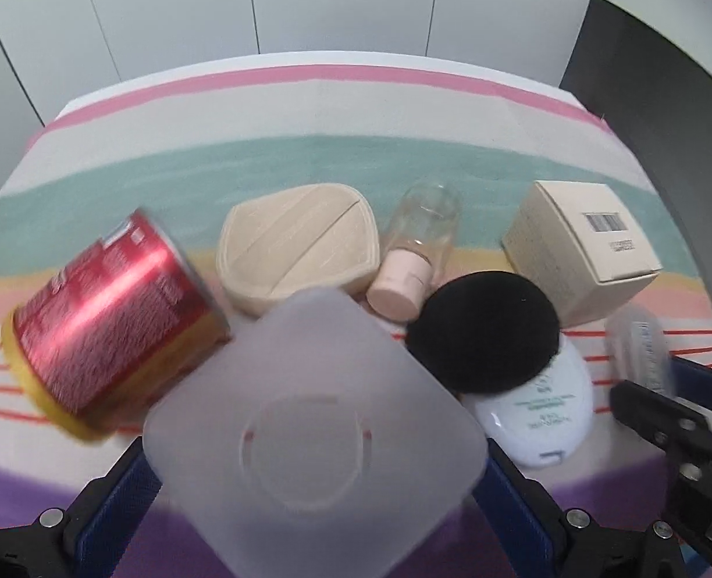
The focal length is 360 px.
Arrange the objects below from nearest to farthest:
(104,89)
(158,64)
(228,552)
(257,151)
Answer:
(228,552) < (257,151) < (104,89) < (158,64)

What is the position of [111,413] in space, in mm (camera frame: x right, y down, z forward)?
(-71, 34, 82)

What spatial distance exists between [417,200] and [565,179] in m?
0.135

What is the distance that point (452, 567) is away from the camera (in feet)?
0.301

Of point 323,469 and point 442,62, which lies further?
point 442,62

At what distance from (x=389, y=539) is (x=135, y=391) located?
0.082 meters

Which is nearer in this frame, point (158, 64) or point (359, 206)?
point (359, 206)

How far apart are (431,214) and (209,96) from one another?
0.197 m

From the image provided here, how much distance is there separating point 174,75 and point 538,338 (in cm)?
33.7

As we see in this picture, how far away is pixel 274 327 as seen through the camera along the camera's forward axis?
99 millimetres

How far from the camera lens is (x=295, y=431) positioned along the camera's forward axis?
0.277 ft

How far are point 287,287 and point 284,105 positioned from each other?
160mm

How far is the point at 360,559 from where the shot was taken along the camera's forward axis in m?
0.070

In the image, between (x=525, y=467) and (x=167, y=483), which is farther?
(x=525, y=467)

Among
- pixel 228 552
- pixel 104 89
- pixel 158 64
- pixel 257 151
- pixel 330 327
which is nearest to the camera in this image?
pixel 228 552

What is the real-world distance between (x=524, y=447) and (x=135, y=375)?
12.4 centimetres

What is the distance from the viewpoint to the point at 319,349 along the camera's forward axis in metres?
0.096

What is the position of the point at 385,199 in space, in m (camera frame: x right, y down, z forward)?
(0.015, -0.044, 0.173)

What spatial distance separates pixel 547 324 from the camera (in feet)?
0.358

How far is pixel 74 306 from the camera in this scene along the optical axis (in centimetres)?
7.4

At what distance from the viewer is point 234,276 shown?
0.123 m

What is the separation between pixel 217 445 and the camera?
0.080 metres

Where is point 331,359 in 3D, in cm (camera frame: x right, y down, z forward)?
(-0.7, 1.9, 9.5)
